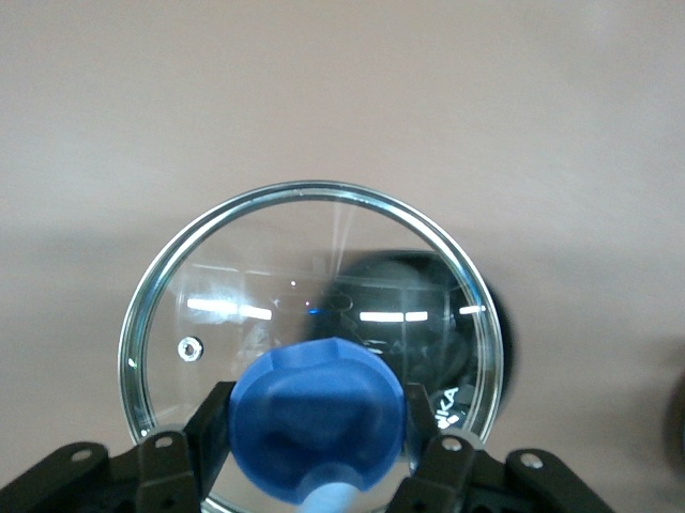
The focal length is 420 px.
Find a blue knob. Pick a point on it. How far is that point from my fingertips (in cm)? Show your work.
Where the fingertips would meet: at (319, 417), depth ~ 16.4 cm
Blue knob: at (317, 408), depth ~ 13.7 cm
Forward = object depth - fingertip depth = 13.7 - 16.4 = -2.7 cm
Right of the fingertips ~ 0.1 cm
Down from the fingertips ~ -1.3 cm
Total distance = sqrt(forward**2 + right**2 + down**2) = sqrt((-2.7)**2 + 0.1**2 + (-1.3)**2) = 3.0 cm
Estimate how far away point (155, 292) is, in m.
0.180
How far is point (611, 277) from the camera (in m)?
0.410
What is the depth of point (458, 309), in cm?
20.6
